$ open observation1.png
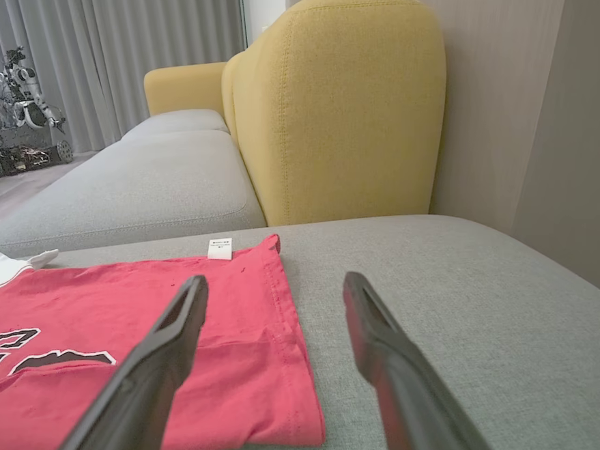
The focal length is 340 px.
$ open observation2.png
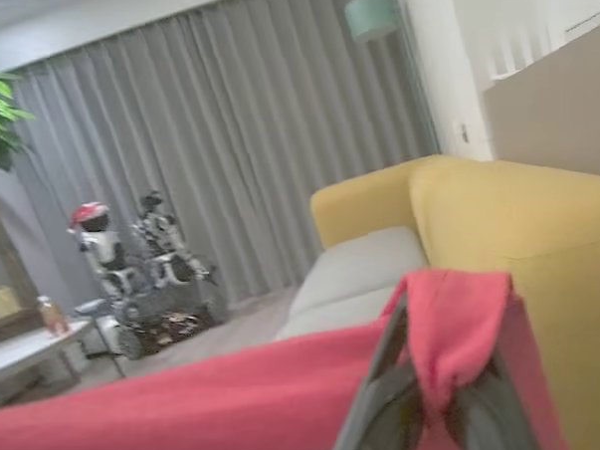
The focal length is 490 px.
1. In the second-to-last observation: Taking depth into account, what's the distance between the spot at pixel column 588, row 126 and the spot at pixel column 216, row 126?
about 156.5 cm
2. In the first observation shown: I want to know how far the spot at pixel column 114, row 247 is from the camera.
about 43.1 cm
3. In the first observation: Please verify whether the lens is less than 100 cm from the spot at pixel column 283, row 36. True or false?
true
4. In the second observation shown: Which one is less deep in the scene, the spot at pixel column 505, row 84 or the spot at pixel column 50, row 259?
the spot at pixel column 505, row 84
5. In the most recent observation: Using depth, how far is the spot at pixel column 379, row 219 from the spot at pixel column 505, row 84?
about 156.5 cm
